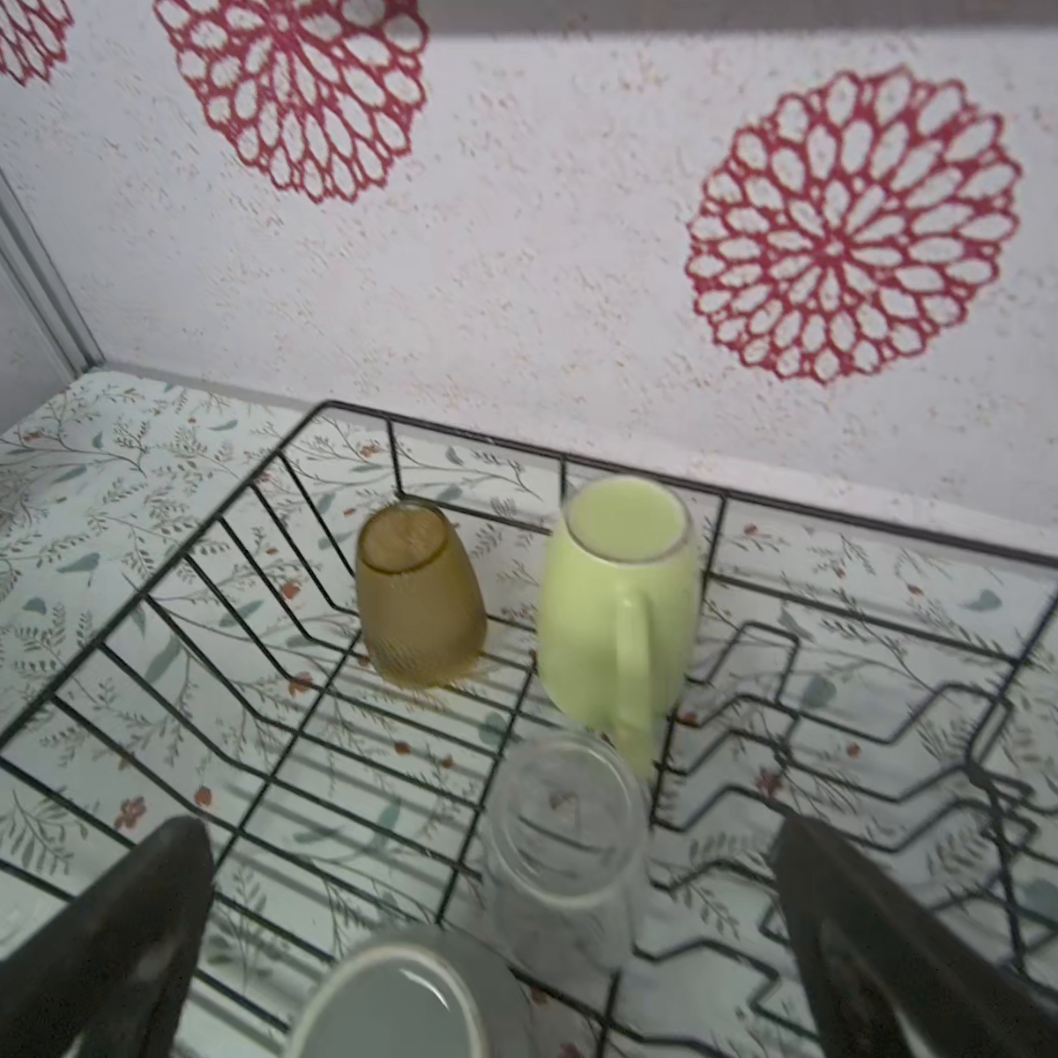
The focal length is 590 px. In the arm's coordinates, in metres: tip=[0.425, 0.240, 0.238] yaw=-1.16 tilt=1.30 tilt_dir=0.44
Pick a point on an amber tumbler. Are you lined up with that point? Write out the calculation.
Amber tumbler: at (418, 589)
Spot straight below the gripper: below the picture
Offset right in the picture ≈ -0.053 m
Offset up in the picture ≈ 0.163 m
Picture right, in the arm's axes = (cos(yaw), sin(yaw)) = (cos(-1.16), sin(-1.16)) = (0.399, -0.917)
Picture up, in the arm's axes = (-sin(yaw), cos(yaw)) = (0.917, 0.399)
Move = offset right × picture right + offset up × picture up = -0.053 × (0.399, -0.917) + 0.163 × (0.917, 0.399) = (0.128, 0.114) m
New position = tip + move = (0.425, 0.240) + (0.128, 0.114) = (0.553, 0.354) m
Length of the move = √(0.128² + 0.114²) = 0.171 m
Lined up (within 0.02 m)? 0.171 ≥ 0.02, so no
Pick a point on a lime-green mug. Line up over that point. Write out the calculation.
Lime-green mug: at (618, 597)
Spot straight below the gripper: below the picture
Offset right in the picture ≈ 0.041 m
Offset up in the picture ≈ 0.129 m
Picture right, in the arm's axes = (cos(yaw), sin(yaw)) = (cos(-1.16), sin(-1.16)) = (0.399, -0.917)
Picture up, in the arm's axes = (-sin(yaw), cos(yaw)) = (0.917, 0.399)
Move = offset right × picture right + offset up × picture up = 0.041 × (0.399, -0.917) + 0.129 × (0.917, 0.399) = (0.135, 0.014) m
New position = tip + move = (0.425, 0.240) + (0.135, 0.014) = (0.560, 0.254) m
Length of the move = √(0.135² + 0.014²) = 0.136 m
Lined up before moving (within 0.02 m)? 0.136 ≥ 0.02, so no
